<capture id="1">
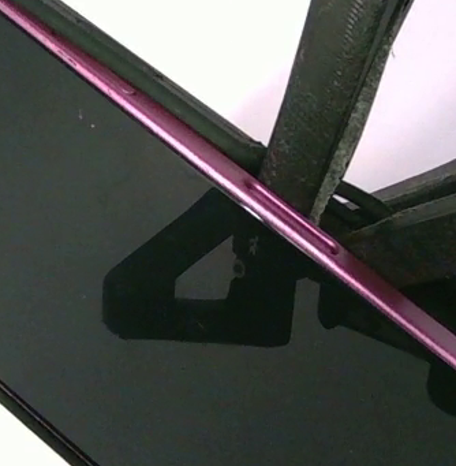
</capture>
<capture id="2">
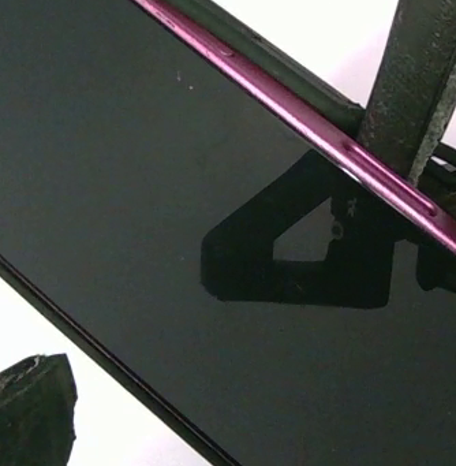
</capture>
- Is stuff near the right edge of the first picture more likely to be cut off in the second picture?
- yes
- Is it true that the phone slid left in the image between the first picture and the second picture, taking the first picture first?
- no
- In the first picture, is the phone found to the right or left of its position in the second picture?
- left
